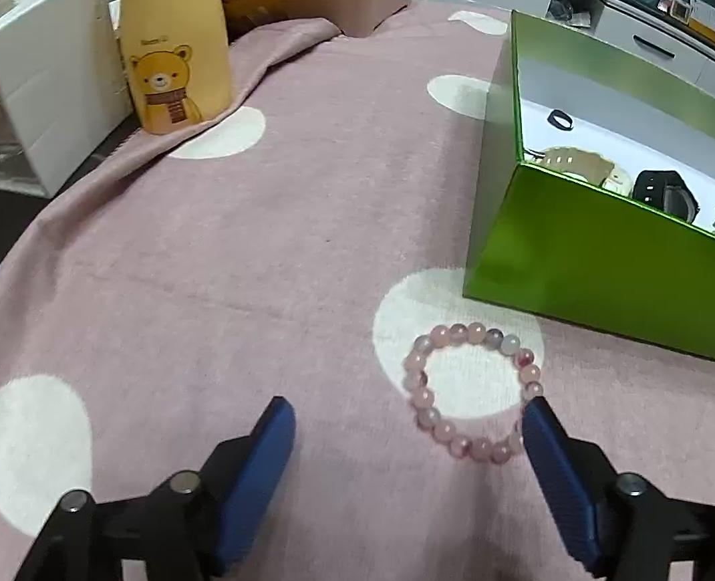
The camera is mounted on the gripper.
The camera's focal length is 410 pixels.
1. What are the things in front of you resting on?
They're on a dusty pink cloth with large white spots.
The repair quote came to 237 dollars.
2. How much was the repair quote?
The repair quote was 237 dollars.
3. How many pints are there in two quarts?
Four pints.
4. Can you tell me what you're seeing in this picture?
I see a beaded bracelet lying on a pink cloth with white spots, next to an open green box holding watches, with a yellow bear-printed item at the back and my gripper fingers at the bottom.
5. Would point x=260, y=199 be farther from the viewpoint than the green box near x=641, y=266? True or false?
true
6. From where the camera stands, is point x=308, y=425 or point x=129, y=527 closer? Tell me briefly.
Point x=129, y=527 is the nearer one.
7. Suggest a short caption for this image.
A beaded bracelet beside an open green box of watches.
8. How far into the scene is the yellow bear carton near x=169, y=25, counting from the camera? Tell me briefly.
I'd estimate 17.6 centimetres.
